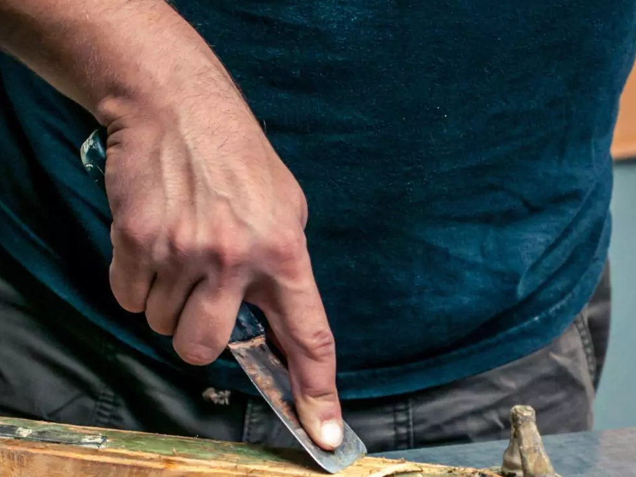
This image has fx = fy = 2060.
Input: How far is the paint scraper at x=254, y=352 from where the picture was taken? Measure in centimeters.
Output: Maybe 98.0 cm.
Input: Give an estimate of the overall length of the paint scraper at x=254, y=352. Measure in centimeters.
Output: 19.8 cm.
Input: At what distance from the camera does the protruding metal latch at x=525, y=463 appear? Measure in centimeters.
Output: That's 94.0 cm.
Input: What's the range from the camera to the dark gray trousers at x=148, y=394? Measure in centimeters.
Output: Approximately 112.0 cm.
